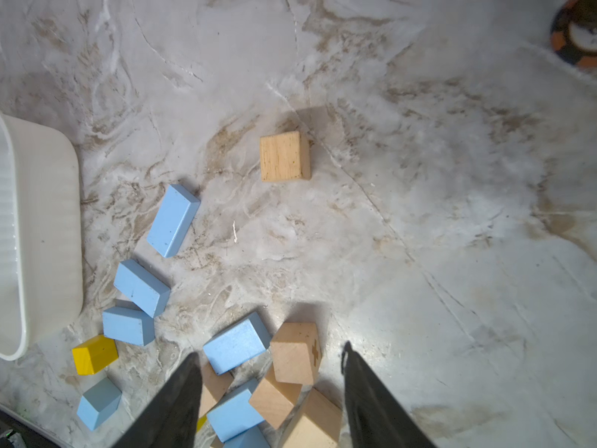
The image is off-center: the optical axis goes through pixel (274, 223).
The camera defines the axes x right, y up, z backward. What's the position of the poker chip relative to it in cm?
(16.1, 9.1, -13.5)

